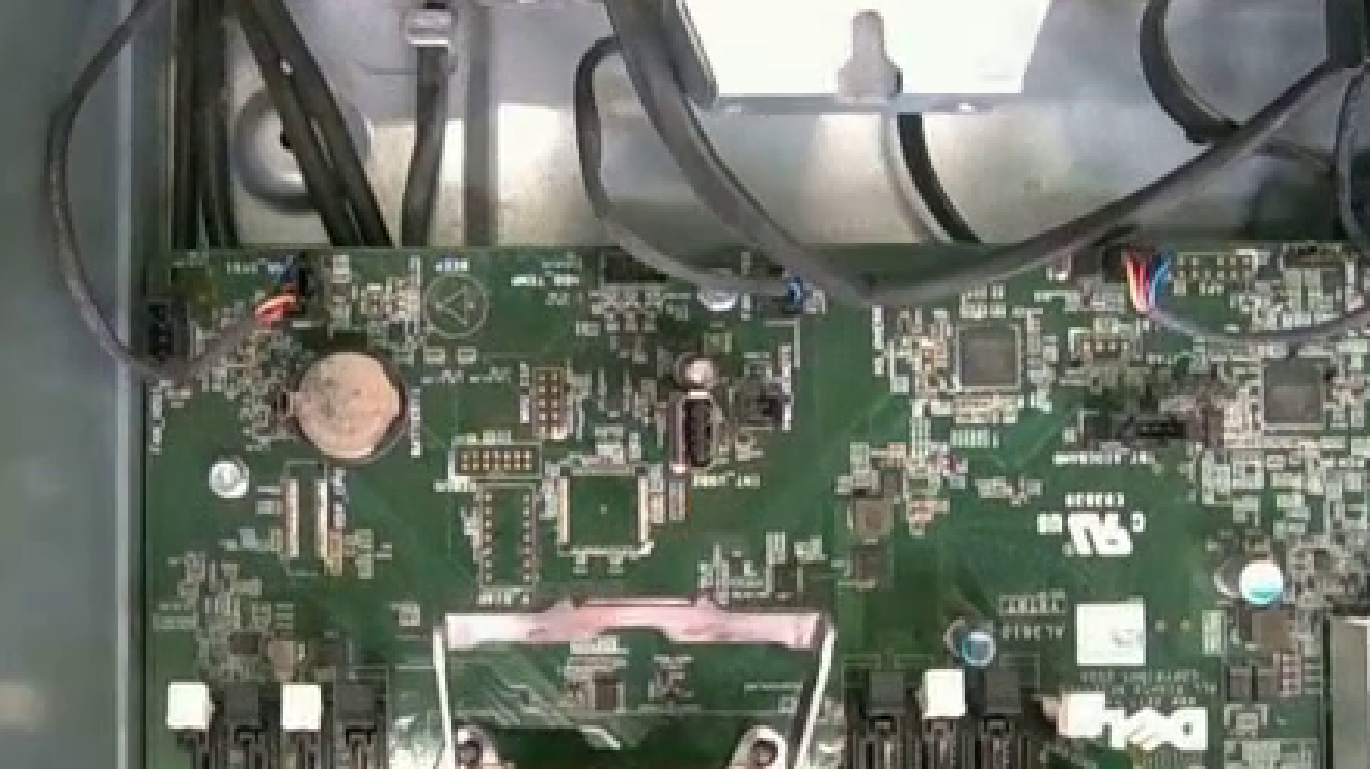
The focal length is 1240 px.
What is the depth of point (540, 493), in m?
0.237
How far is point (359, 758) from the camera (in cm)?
23.3
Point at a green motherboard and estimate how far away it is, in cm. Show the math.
Pixel: (1007, 561)
Endpoints: (146, 638), (1332, 661)
Apparent size = √((1332 - 146)² + (661 - 638)²) = 1186 px
Real size ≈ 22.7 cm
Depth = focal length × real size / apparent size = 1240 × 22.7 / 1186 = 23.7 cm
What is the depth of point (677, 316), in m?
0.238
